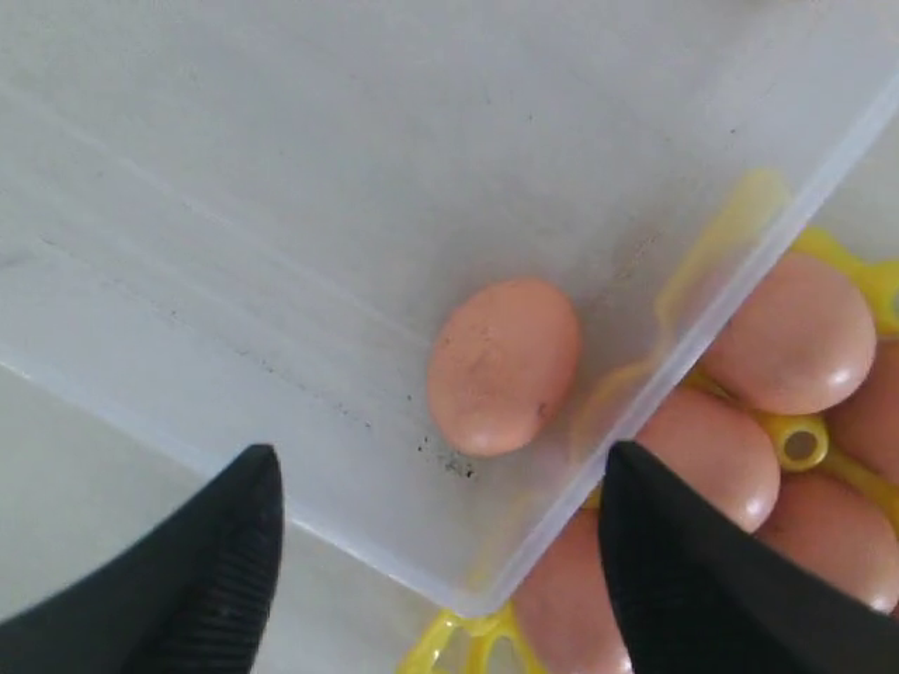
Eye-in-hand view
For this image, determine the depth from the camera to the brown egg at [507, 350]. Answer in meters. 0.187
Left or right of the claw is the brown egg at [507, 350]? right
